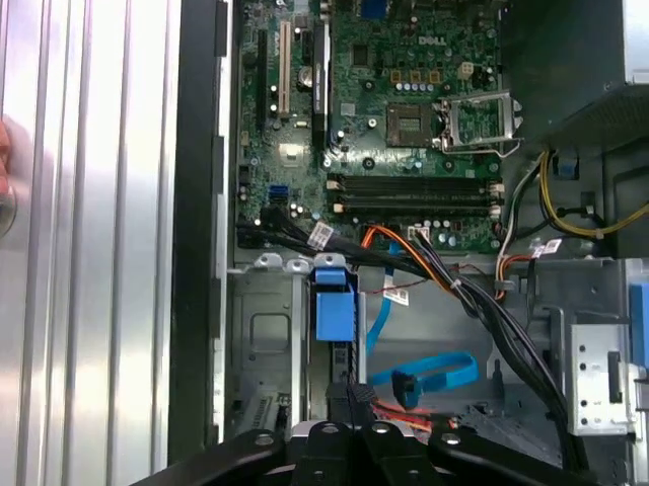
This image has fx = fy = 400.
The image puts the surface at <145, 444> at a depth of 14.5 inches.
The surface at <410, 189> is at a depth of 14.3 inches.
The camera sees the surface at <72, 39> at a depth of 15.4 inches.
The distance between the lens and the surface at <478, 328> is 15.2 inches.
